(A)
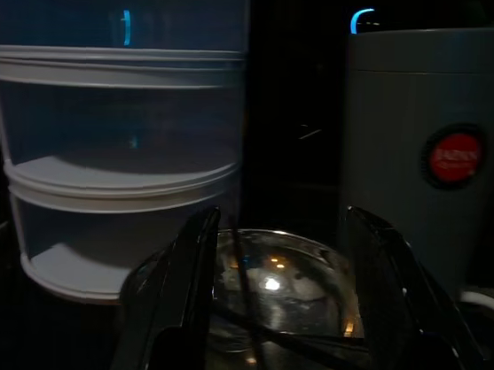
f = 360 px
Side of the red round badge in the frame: right.
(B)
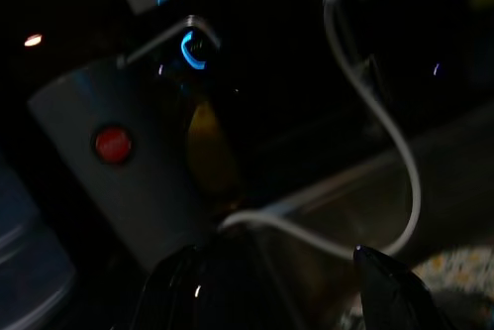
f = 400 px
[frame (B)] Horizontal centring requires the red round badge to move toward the right.
